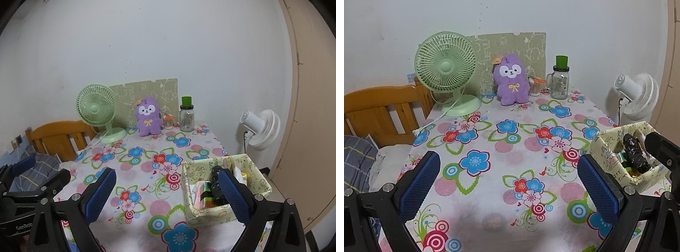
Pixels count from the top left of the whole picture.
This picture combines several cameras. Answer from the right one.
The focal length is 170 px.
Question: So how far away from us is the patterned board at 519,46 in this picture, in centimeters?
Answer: about 73.8 cm

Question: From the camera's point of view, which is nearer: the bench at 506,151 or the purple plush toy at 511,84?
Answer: the bench

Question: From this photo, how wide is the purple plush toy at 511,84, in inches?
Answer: about 5.1 in

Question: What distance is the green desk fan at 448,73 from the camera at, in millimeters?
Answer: about 512 mm

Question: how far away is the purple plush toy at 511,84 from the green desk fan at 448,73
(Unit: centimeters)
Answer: about 26.7 cm

